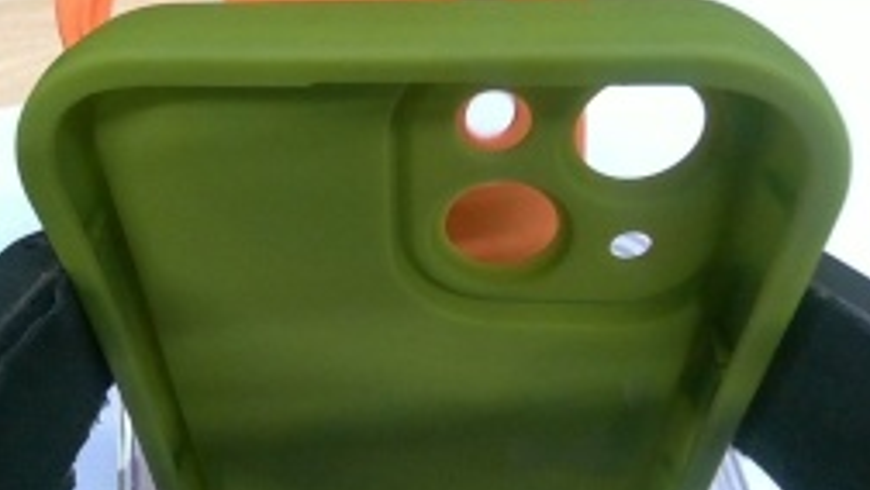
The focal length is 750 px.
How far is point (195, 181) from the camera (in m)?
0.078
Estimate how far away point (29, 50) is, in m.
0.302
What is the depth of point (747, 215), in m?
0.074
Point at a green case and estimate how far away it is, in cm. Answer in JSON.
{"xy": [436, 412], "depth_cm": 9.3}
